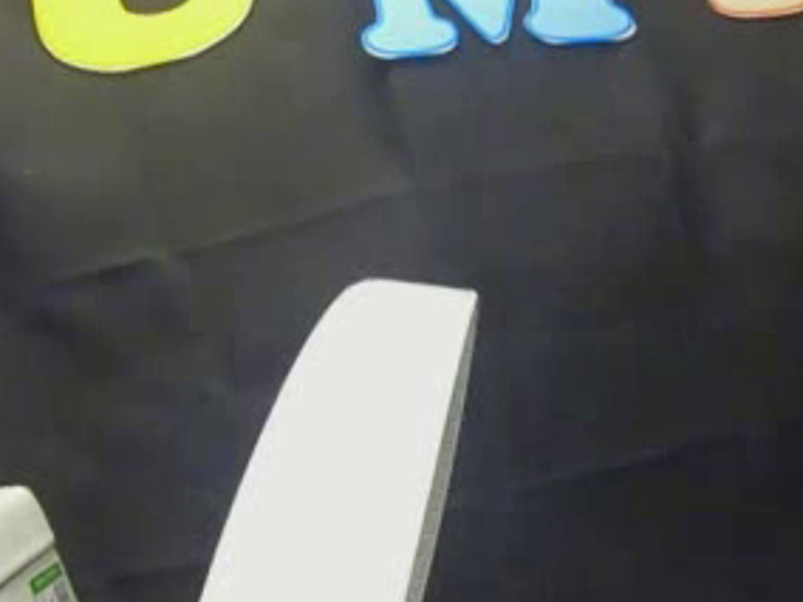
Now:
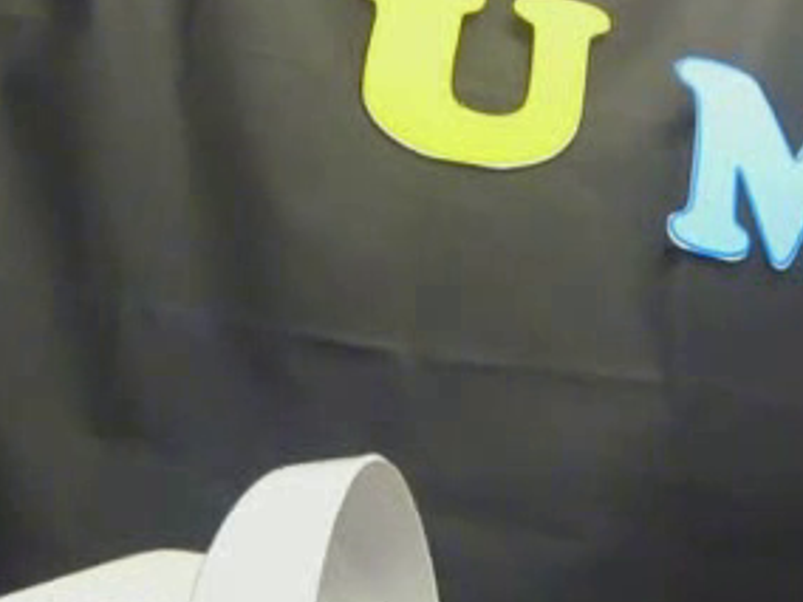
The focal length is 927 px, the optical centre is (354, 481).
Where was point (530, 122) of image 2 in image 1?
[206, 3]
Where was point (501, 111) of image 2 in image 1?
[176, 4]
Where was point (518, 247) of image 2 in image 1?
[235, 118]
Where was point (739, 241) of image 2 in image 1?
[445, 32]
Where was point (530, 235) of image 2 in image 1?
[242, 104]
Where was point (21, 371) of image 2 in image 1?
out of view
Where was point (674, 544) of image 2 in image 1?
[500, 352]
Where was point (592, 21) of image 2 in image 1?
out of view
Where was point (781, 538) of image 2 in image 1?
[613, 313]
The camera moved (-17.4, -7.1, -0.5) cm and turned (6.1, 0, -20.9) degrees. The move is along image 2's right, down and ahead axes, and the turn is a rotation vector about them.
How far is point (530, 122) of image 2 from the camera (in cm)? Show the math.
Same point in image 1: (206, 3)
Lens distortion: too large to triangulate
Estimated depth: about 103.6 cm
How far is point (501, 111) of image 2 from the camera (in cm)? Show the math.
Same point in image 1: (176, 4)
Lens distortion: too large to triangulate
Estimated depth: about 103.9 cm
